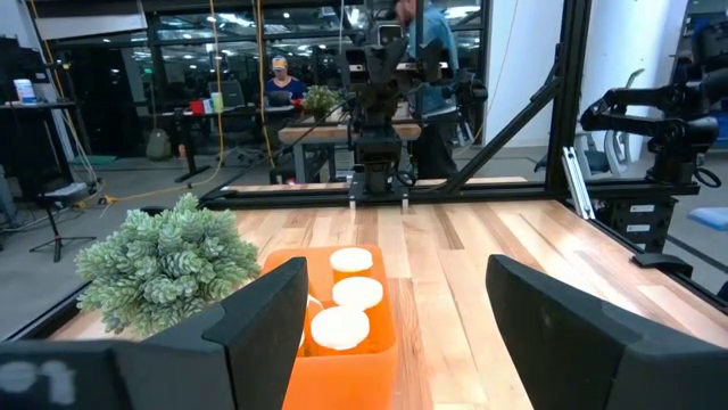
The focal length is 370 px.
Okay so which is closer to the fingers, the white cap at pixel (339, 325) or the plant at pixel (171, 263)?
The white cap
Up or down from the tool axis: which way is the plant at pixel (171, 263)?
Down
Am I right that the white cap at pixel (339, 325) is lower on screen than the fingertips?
Yes
